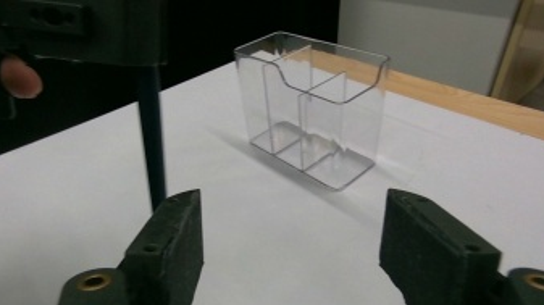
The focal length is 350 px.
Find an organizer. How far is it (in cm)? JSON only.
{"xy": [312, 81], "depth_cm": 33.7}
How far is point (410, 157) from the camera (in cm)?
33.3
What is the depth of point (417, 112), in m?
0.392
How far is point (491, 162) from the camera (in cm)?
31.5
